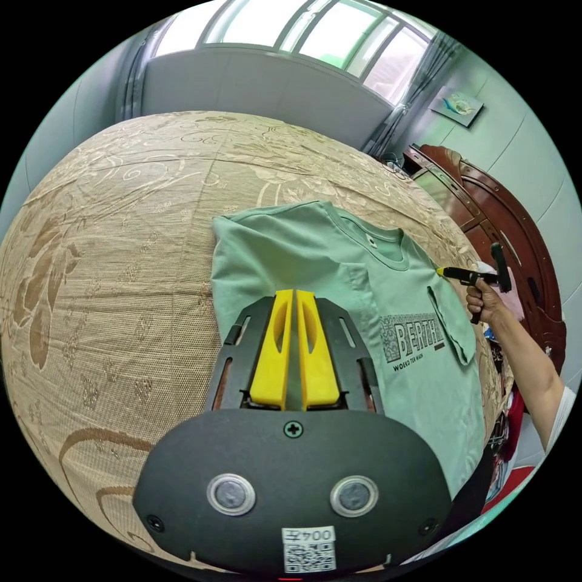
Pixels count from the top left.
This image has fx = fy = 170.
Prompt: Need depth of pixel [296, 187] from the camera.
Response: Roughly 0.30 meters from the viewpoint.

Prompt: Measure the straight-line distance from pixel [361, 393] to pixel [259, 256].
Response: roughly 0.15 meters

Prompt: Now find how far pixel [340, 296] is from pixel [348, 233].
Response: That's roughly 0.13 meters.

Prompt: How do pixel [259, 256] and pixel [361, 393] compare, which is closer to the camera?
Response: Pixel [361, 393] is nearer the lens.

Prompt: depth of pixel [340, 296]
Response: The depth is 0.20 meters.

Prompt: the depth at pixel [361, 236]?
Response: Roughly 0.28 meters from the viewpoint.

